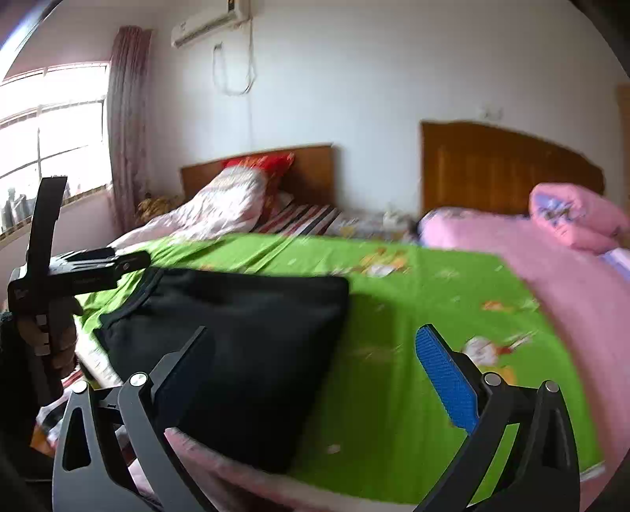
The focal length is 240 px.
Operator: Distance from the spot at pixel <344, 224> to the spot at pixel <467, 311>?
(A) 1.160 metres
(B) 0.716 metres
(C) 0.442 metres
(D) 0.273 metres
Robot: (A)
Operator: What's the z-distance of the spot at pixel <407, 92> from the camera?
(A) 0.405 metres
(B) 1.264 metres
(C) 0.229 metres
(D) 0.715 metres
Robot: (B)
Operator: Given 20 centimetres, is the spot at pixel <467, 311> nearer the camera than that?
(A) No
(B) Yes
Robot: (A)
